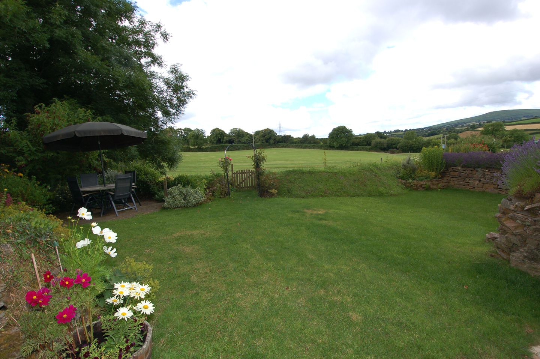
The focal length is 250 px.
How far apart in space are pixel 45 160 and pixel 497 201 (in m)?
13.8

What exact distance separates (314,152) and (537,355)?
35221 millimetres

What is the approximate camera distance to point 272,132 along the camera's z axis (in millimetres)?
54438

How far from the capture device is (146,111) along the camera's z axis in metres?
9.56

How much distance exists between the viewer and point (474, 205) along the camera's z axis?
26.9 ft

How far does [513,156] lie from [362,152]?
33141mm

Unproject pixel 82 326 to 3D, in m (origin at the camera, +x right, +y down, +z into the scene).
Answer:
(-1.44, 1.13, 1.95)

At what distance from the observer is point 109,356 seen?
1.64m

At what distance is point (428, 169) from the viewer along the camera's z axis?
37.2ft

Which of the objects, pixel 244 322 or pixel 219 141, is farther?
pixel 219 141

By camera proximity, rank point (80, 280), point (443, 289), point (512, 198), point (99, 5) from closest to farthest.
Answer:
point (80, 280), point (443, 289), point (512, 198), point (99, 5)

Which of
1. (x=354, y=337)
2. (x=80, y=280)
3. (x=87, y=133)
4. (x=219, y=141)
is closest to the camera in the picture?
(x=80, y=280)

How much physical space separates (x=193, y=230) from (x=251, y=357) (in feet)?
12.1

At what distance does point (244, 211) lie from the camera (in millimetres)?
7156

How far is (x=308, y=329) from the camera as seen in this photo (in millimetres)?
2400

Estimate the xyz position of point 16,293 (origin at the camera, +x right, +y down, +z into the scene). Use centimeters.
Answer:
(-221, 100, 221)

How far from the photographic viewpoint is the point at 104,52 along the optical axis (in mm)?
8078

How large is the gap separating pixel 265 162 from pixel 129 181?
17.2 m

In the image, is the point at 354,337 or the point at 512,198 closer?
the point at 354,337

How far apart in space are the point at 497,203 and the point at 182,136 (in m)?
11.9

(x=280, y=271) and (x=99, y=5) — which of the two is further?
(x=99, y=5)

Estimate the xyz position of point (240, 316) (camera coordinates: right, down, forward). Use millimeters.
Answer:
(-302, 1403, 2600)

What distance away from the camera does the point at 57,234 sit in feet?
11.4
